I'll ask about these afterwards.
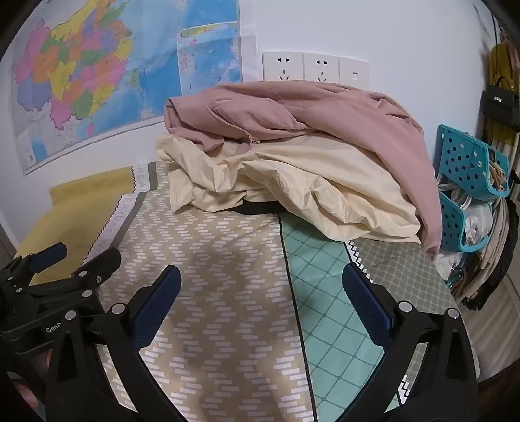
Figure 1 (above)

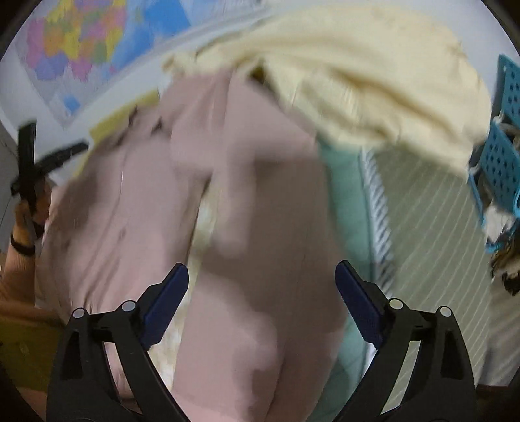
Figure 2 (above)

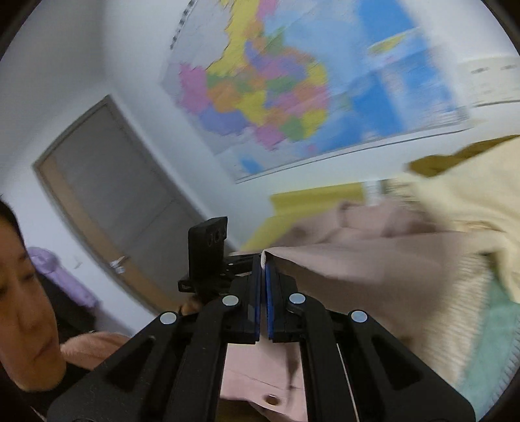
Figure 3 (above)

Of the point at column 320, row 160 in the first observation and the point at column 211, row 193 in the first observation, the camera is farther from the point at column 211, row 193 in the first observation.
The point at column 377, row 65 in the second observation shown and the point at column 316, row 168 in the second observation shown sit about 4.5 in from each other.
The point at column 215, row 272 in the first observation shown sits 8.2 in from the camera.
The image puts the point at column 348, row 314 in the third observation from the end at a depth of 6.3 in.
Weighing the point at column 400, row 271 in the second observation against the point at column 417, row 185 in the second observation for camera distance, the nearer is the point at column 400, row 271 in the second observation.
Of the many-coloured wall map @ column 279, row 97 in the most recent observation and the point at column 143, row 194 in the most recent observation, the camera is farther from the point at column 143, row 194 in the most recent observation.
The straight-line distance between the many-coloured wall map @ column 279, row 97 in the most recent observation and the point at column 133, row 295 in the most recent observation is 63.2 in.
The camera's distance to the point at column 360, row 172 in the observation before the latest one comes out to 6.3 in.
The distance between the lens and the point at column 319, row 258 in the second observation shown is 5.3 in.
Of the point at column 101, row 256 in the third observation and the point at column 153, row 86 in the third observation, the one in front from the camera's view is the point at column 153, row 86 in the third observation.
